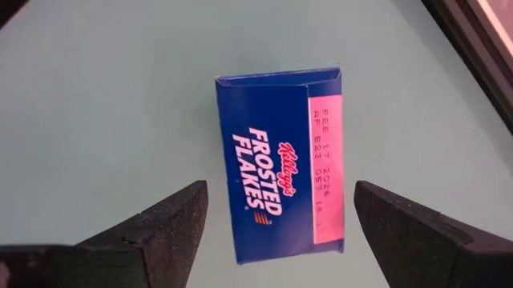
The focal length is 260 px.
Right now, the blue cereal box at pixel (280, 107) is 4 cm from the gripper tips.
